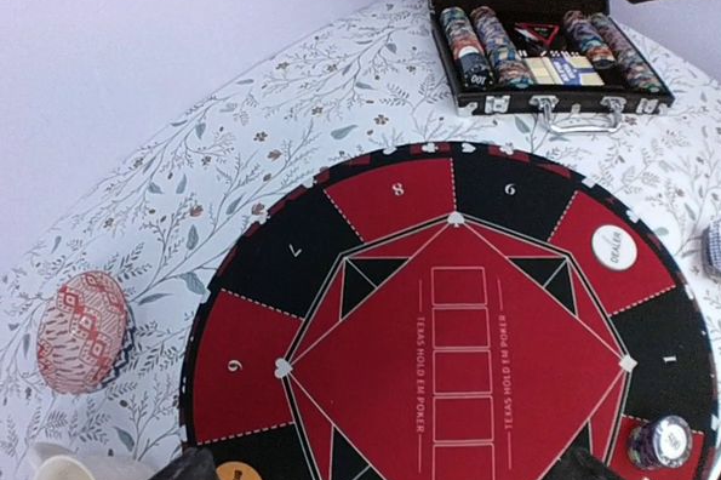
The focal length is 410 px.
Must the pink patterned bowl seen at x=81, y=330 go left or right to be in the horizontal centre of the picture?
(A) right (B) left
Answer: A
i'm wondering: would 18 inches forward take the fingertips past the pink patterned bowl seen at x=81, y=330?
(A) No (B) Yes
Answer: B
